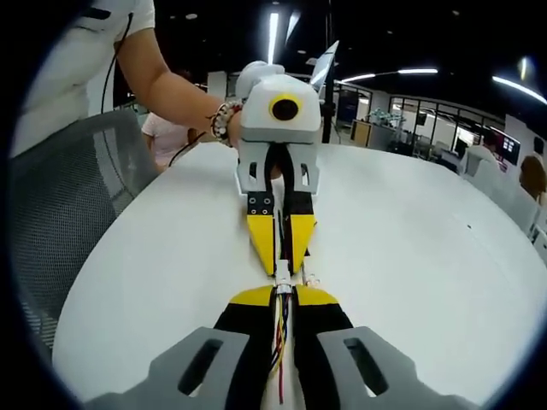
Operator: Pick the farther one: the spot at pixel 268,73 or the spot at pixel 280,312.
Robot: The spot at pixel 268,73 is deeper.
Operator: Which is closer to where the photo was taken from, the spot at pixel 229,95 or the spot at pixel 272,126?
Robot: It's the spot at pixel 272,126.
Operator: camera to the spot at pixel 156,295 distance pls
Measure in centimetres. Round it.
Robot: Estimated at 10 cm.
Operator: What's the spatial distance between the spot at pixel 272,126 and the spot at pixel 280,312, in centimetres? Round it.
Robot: Looks like 15 cm.
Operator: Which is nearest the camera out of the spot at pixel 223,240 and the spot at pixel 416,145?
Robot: The spot at pixel 223,240 is in front.
